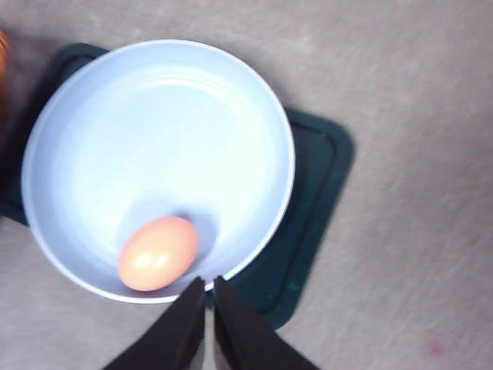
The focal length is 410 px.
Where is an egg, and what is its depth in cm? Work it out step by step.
Location: (159, 252)
Edge pixels: (127, 285), (189, 222)
Apparent span = sqrt((189 - 127)^2 + (285 - 222)^2) = 88 px
True span: about 5.8 cm
Distance = focal length * true span / apparent span = 410 * 5.8 / 88 = 27.0 cm
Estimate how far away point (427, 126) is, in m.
0.313
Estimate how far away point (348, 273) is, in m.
0.294
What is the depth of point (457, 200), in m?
0.296
